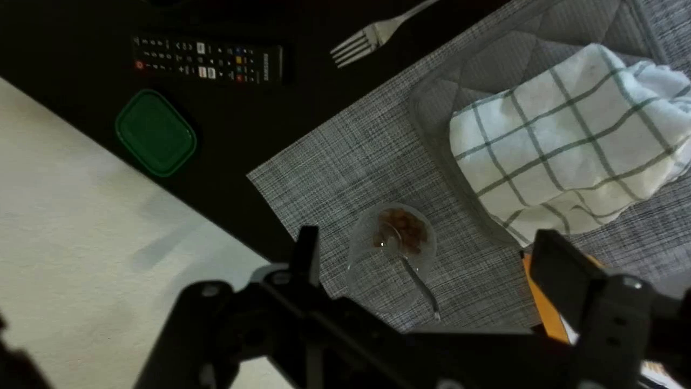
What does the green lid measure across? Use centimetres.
9.4
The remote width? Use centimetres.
4.1
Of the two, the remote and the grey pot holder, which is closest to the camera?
grey pot holder
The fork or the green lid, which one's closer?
fork
